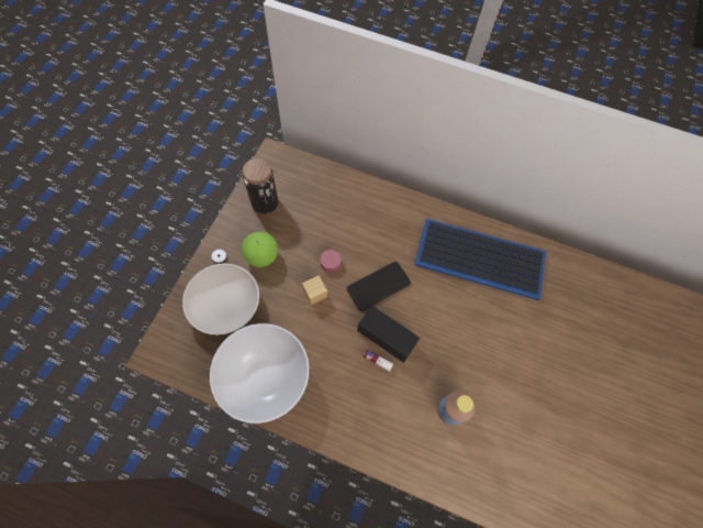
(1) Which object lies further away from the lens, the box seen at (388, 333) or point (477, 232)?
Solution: Point (477, 232)
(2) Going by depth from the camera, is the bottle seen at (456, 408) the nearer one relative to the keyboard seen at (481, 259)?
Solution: Yes
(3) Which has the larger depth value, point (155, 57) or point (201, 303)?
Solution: Point (155, 57)
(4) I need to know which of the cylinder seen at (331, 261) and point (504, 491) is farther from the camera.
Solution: The cylinder seen at (331, 261)
